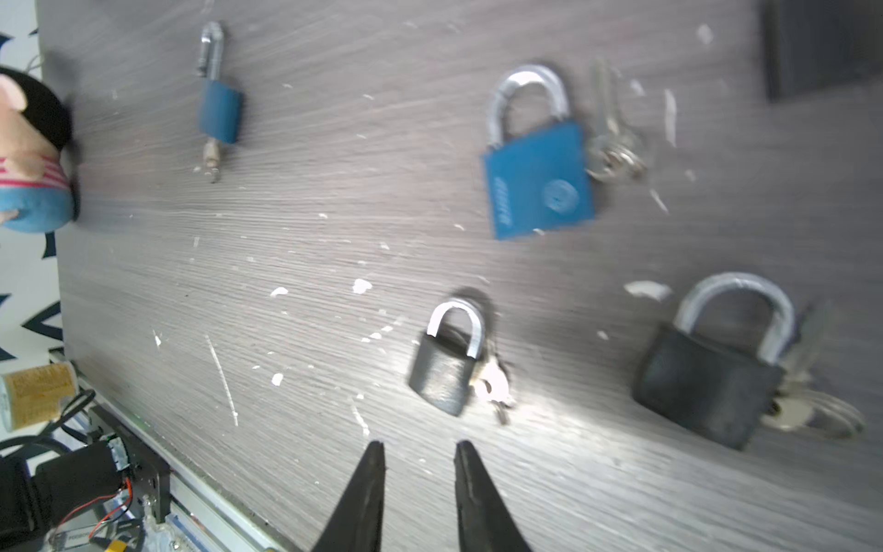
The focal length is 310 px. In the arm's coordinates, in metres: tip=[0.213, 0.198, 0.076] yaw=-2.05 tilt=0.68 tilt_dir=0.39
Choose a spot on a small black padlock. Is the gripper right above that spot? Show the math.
Small black padlock: at (446, 359)
Spot straight below the gripper: (487, 385)
Offset right in the image ~ -0.017 m
Offset up in the image ~ 0.011 m
Image right, in the arm's axes = (cos(yaw), sin(yaw)) = (cos(-2.05), sin(-2.05)) = (-0.461, -0.887)
Image up, in the arm's axes = (-sin(yaw), cos(yaw)) = (0.887, -0.461)
Move = offset right * image right + offset up * image up = -0.017 * (-0.461, -0.887) + 0.011 * (0.887, -0.461) = (0.018, 0.010) m
New position = tip + move = (0.213, 0.198) + (0.018, 0.010) = (0.231, 0.208) m
Distance to move = sqrt(0.018**2 + 0.010**2) = 0.021 m
Lined up (within 0.02 m)? 0.021 >= 0.02, so no
